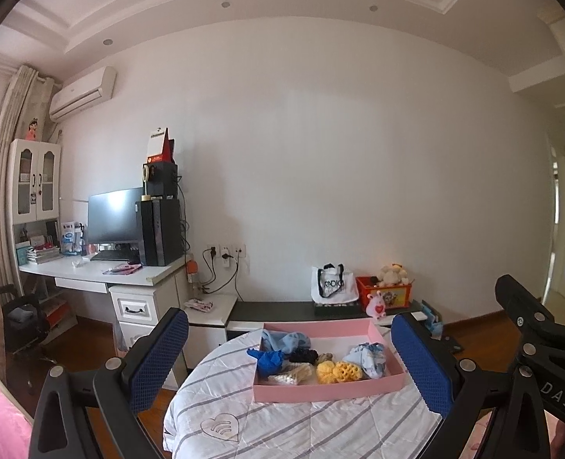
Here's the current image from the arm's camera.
the shallow pink tray at <326, 393> or pixel <365, 203> in front: The shallow pink tray at <326, 393>
Euclidean pixel <429, 212>–the shallow pink tray at <326, 393>: 162 centimetres
pixel <416, 371> or the white desk at <102, 278> in front: Pixel <416, 371>
pixel <229, 197> camera depth: 157 centimetres
